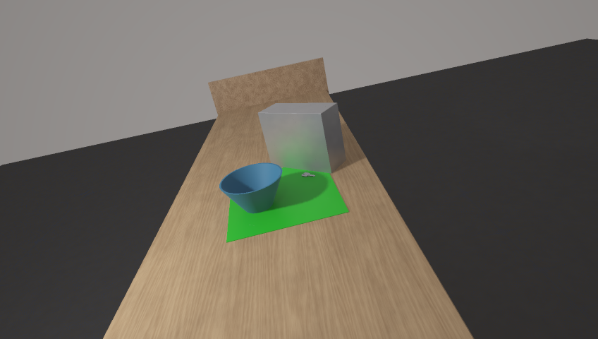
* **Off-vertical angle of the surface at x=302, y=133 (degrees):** 0°
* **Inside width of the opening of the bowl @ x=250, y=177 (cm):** 13.9 centimetres
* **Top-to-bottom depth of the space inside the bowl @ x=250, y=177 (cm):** 7.0 centimetres
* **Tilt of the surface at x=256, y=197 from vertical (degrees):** 27°
